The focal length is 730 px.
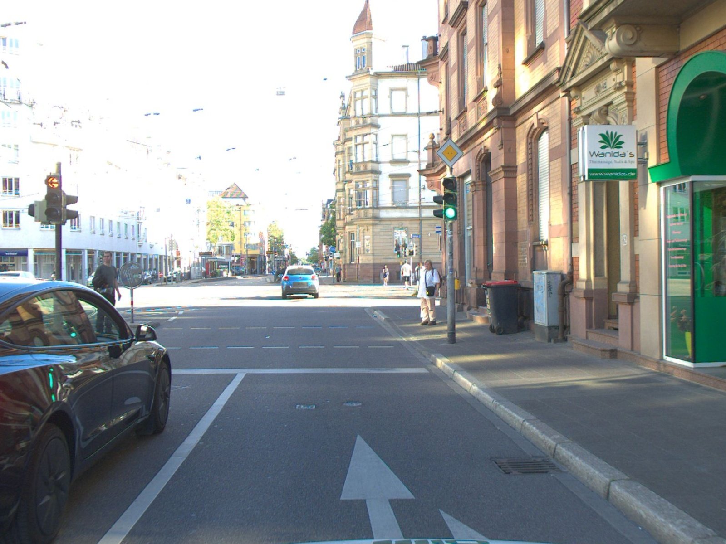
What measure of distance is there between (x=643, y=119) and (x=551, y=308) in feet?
14.3

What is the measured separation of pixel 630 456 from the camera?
569 centimetres

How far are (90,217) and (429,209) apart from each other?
108 feet

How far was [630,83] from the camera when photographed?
10584mm

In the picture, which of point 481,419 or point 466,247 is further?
point 466,247

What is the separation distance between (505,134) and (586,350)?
6530mm

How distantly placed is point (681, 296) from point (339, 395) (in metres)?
4.67

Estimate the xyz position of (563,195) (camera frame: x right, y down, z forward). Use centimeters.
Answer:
(379, -138, 1371)

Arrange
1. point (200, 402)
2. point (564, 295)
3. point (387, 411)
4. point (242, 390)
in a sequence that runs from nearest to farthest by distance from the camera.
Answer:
point (387, 411) → point (200, 402) → point (242, 390) → point (564, 295)

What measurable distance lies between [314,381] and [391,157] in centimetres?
5599

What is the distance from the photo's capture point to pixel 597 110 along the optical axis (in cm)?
1177

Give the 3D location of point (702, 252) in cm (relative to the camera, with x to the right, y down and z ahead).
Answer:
(411, -23, 871)

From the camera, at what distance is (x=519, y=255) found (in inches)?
659

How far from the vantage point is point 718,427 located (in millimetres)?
6475

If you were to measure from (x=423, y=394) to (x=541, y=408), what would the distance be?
1848 mm

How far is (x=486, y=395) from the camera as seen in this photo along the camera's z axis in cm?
890

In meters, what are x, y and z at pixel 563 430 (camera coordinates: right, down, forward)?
(1.84, 1.38, 6.66)

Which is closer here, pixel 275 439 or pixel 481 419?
pixel 275 439

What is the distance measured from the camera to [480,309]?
1946 centimetres

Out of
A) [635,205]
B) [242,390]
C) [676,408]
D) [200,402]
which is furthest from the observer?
[635,205]

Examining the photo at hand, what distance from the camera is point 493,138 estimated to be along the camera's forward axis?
1778 cm

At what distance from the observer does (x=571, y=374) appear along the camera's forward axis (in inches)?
388

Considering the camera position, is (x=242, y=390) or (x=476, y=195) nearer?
(x=242, y=390)
